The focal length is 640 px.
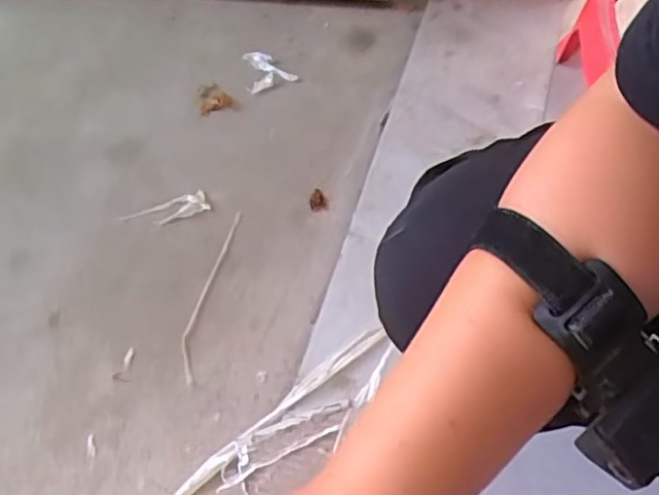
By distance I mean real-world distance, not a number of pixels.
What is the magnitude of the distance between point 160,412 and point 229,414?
77mm

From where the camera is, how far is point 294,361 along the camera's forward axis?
0.729m

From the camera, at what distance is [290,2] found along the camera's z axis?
3.471 ft

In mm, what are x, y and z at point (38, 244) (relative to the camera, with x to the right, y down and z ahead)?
(-354, -4, 801)

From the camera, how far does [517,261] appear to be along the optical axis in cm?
24.8

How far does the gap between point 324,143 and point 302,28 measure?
0.247 metres

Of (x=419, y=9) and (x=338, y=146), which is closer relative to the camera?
(x=338, y=146)

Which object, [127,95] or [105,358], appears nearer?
[105,358]

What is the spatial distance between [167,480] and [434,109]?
22.69 inches

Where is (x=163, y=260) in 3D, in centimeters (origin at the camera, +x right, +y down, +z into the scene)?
(-20.5, 1.6, 80.3)

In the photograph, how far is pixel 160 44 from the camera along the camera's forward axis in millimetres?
1036

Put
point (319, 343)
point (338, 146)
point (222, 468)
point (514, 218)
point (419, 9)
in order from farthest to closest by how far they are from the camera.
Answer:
1. point (419, 9)
2. point (338, 146)
3. point (319, 343)
4. point (222, 468)
5. point (514, 218)

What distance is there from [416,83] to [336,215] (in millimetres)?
253

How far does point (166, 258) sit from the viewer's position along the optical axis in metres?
0.806

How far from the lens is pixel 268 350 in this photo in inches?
28.91

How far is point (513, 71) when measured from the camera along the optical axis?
3.135 feet

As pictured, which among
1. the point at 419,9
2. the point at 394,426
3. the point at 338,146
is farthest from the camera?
the point at 419,9

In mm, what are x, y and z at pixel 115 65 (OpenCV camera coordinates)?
(-350, -298, 1069)

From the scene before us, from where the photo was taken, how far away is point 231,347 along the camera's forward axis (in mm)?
735

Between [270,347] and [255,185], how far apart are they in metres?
0.234

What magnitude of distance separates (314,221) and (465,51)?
38.3 cm

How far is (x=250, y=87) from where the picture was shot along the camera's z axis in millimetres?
963

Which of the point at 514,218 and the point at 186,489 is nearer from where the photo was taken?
the point at 514,218
